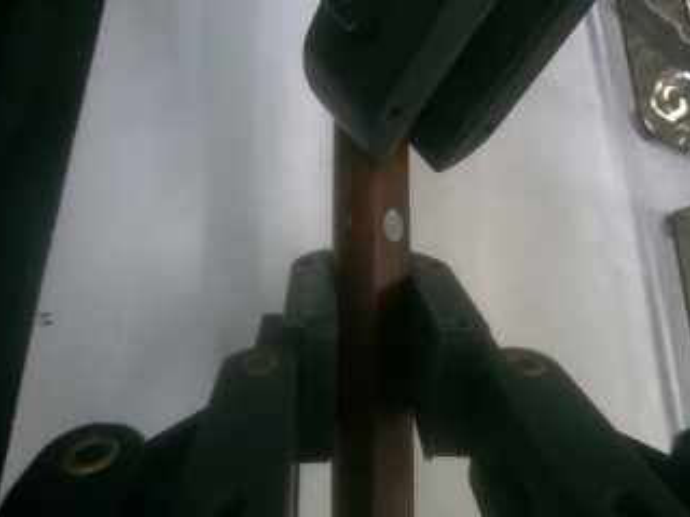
### Tell me the distance between the camera and the handle @ (371, 205). Use a full sentence.
Measured from the camera, the handle @ (371, 205) is 3.0 inches away.

### Tell me the distance between the camera and pixel (652, 110). Use a full sentence.
Measured from the camera, pixel (652, 110) is 9.3 inches away.

### Tell me the distance between the camera and pixel (246, 214). Use a full sentence.
Measured from the camera, pixel (246, 214) is 4.9 inches away.

### Tell me the distance between the camera and pixel (669, 395). Use a full sentence.
Measured from the camera, pixel (669, 395) is 7.8 inches away.

### Tell me the distance between the camera and pixel (180, 106). Use a full sentence.
Measured from the camera, pixel (180, 106) is 4.9 inches away.

